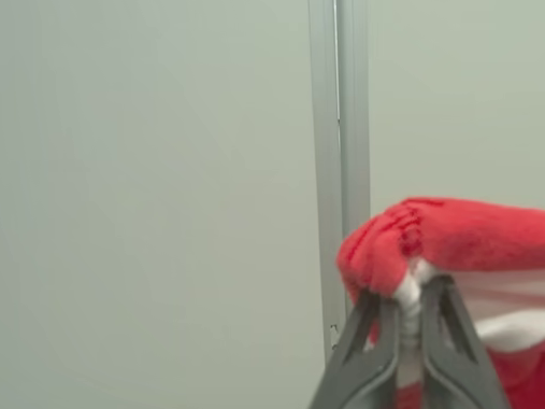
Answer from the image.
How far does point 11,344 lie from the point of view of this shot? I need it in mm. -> About 618 millimeters
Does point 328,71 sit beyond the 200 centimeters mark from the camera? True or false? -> False
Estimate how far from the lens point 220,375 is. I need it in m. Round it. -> About 0.66 meters
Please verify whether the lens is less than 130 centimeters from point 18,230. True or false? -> True
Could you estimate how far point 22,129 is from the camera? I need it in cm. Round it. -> About 61 centimeters
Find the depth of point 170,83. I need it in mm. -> About 627 millimeters
